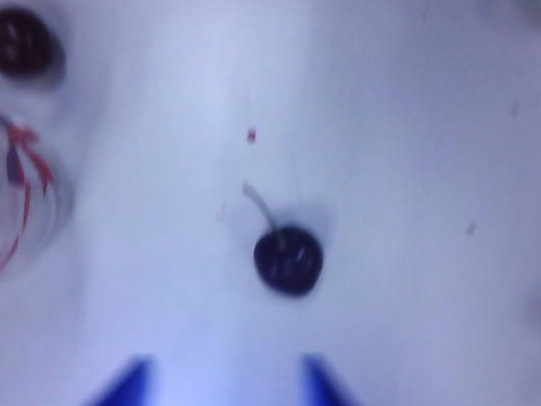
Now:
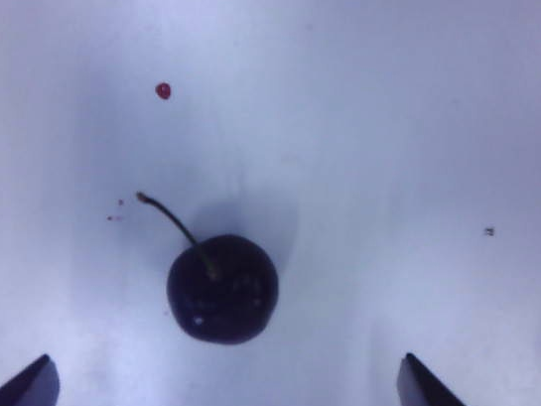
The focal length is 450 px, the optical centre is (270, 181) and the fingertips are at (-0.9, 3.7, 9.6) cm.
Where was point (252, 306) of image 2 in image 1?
[306, 267]
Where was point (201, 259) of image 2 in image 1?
[276, 237]
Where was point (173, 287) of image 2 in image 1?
[258, 254]
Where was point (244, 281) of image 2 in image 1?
[302, 252]
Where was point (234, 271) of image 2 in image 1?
[296, 242]
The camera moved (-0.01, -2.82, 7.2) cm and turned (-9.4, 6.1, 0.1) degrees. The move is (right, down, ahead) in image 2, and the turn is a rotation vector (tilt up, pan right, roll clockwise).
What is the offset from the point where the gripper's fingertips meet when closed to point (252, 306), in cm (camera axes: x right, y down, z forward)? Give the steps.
In image 1: (306, 267)
Lens distortion: small
With the camera's turn undone = (306, 267) rotated by (9.4, -6.1, -0.1) degrees = (258, 192)
Shift in y = 192 - 306 = -114 px
Pixels from centre = 192 - 181 = 11 px
Depth = (focal length * move down - pixels from centre * move ahead) / shift = (450 * (-2.82) - 11 * 7.2) / (-114) = (-1269 - 79.2) / (-114) = -1348.2 / (-114) = 11.8 cm
Right of the camera = (x - centre x) * depth / focal length = (252 - 270) * 11.8 / 450 = -0.5 cm
Down from the camera = (y - centre y) * depth / focal length = (306 - 181) * 11.8 / 450 = 3.3 cm
From the fingertips = (right, down, depth) - fingertips = (-0.5, 3.3, 11.8) - (-0.9, 3.7, 9.6) = (0.4, -0.4, 2.2) cm
Between the fingers? no
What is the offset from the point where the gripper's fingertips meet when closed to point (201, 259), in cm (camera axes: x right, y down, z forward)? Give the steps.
In image 1: (276, 237)
Lens distortion: small
With the camera's turn undone = (276, 237) rotated by (9.4, -6.1, -0.1) degrees = (228, 163)
Shift in y = 163 - 259 = -96 px
Pixels from centre = 163 - 181 = -18 px
Depth = (focal length * move down - pixels from centre * move ahead) / shift = (450 * (-2.82) - (-18) * 7.2) / (-96) = (-1269 - (-129.6)) / (-96) = -1139.4 / (-96) = 11.9 cm
Right of the camera = (x - centre x) * depth / focal length = (201 - 270) * 11.9 / 450 = -1.8 cm
Down from the camera = (y - centre y) * depth / focal length = (259 - 181) * 11.9 / 450 = 2.1 cm
From the fingertips = (right, down, depth) - fingertips = (-1.8, 2.1, 11.9) - (-0.9, 3.7, 9.6) = (-0.9, -1.6, 2.3) cm
Between the fingers? no
